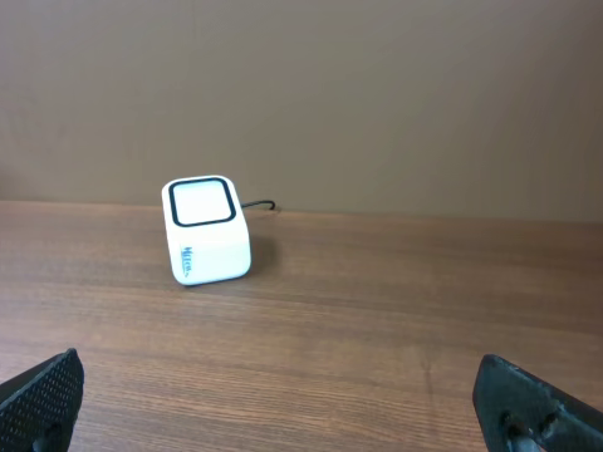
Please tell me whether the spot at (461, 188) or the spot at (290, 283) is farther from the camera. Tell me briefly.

The spot at (461, 188), I'd say.

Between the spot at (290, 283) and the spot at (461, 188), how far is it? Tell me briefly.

Around 305 mm.

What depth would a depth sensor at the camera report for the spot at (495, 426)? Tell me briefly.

88 mm or so.

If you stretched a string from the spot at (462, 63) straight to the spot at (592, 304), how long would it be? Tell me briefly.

Approximately 317 mm.

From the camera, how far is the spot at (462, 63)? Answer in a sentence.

The spot at (462, 63) sits about 527 mm away.

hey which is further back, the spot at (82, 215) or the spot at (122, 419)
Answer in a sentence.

That would be the spot at (82, 215).

